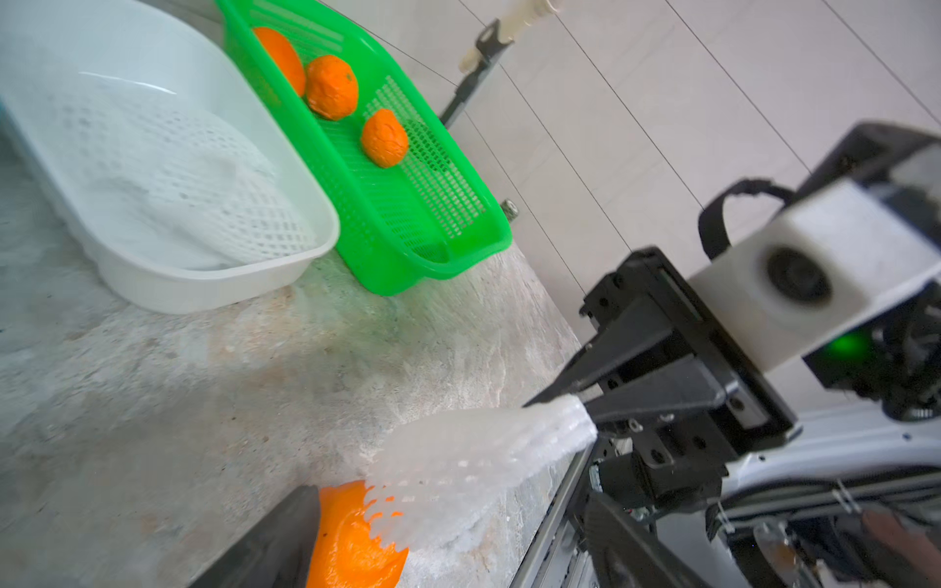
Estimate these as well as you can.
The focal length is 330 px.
- is the basket at (423, 221) farther from the camera than the white tub at (125, 41) or closer? select one please
(A) closer
(B) farther
- (B)
- To get to the white tub at (125, 41), must the basket at (423, 221) move right or left in the picture?
(A) right
(B) left
- (B)
- To get to the basket at (423, 221), what vertical direction in the photo does the white tub at (125, 41) need to move in?
(A) up
(B) down
- (B)
